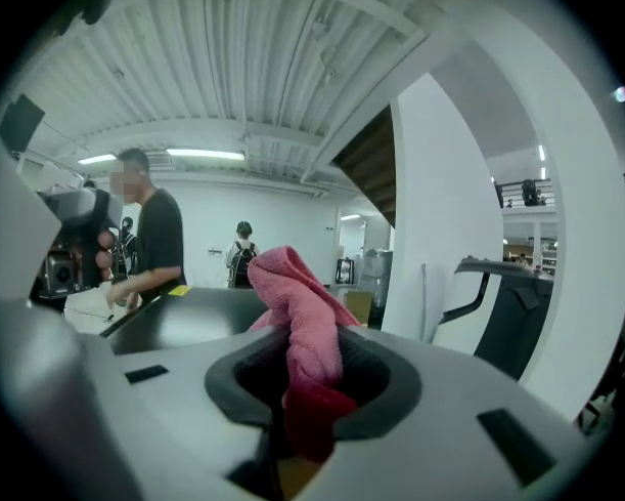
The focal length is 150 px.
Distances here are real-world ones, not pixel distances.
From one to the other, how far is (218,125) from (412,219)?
8.163 feet

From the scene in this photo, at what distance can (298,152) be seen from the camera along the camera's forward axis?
7.801 ft

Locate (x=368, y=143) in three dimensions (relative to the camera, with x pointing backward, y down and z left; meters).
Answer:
(-1.689, -1.366, -0.723)

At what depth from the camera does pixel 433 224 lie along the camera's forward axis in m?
1.01

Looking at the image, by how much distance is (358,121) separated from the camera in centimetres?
128.9

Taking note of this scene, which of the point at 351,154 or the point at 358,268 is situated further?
the point at 358,268

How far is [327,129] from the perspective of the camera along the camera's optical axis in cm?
179.4

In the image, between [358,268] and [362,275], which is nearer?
[362,275]

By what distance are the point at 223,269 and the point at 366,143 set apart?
3481mm

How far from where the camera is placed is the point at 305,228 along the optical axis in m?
3.68

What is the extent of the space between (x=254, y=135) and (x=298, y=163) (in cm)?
109.7

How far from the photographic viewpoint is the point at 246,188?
126.00 inches

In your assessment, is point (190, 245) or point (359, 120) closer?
point (359, 120)

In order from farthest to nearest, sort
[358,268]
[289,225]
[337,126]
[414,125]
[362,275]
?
[358,268]
[289,225]
[362,275]
[337,126]
[414,125]

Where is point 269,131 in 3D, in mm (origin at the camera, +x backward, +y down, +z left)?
(-1739, -1599, 577)

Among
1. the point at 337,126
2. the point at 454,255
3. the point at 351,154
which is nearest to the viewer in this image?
the point at 454,255

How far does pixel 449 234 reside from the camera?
3.605ft

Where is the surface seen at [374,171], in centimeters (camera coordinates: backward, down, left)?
(-214.5, -121.9, -96.5)

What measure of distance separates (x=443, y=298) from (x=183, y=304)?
5.585 ft

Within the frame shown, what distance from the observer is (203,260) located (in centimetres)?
293.3

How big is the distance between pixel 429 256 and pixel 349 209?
3238 mm

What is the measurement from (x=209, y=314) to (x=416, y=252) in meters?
1.17

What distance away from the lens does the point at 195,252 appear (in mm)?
2877
